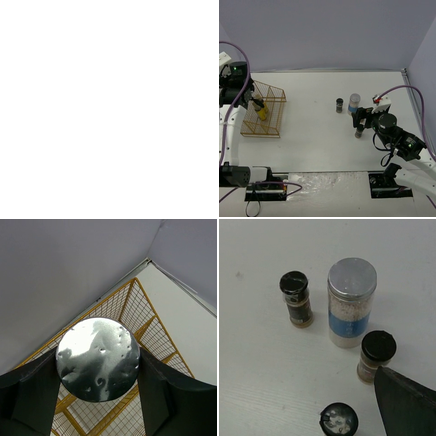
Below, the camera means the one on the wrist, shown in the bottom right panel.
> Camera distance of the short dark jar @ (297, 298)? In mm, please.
About 393 mm from the camera.
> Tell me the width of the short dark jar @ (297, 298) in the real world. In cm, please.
3.7 cm or so.
